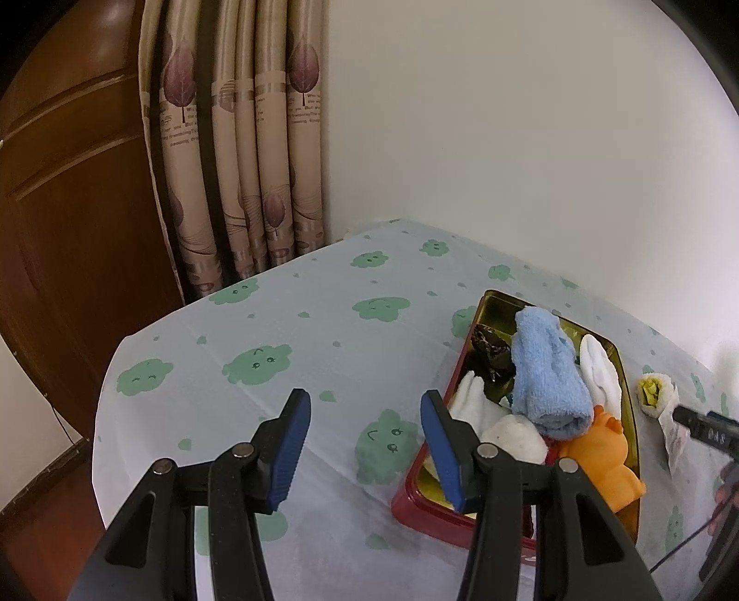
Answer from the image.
What's the camera depth reading for point (455, 483)? [centimeters] Leave out the unit. 6.8
Range to the pale tablecloth at (287, 333)? [centimeters] Leave out the unit. 28.1
The leaf-print curtain is how far from the camera? [centimeters] Leave out the unit. 51.6
